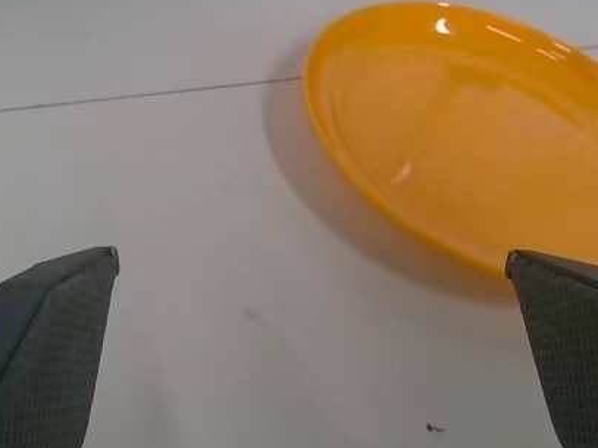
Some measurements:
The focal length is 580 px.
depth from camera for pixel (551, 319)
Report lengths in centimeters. 9.2 cm
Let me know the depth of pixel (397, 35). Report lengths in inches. 13.2 in
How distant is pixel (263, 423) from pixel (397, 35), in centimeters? 23.9 cm
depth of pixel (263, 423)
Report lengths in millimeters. 182 mm
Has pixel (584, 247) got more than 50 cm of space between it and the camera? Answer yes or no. No
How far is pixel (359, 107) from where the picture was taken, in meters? 0.290 m
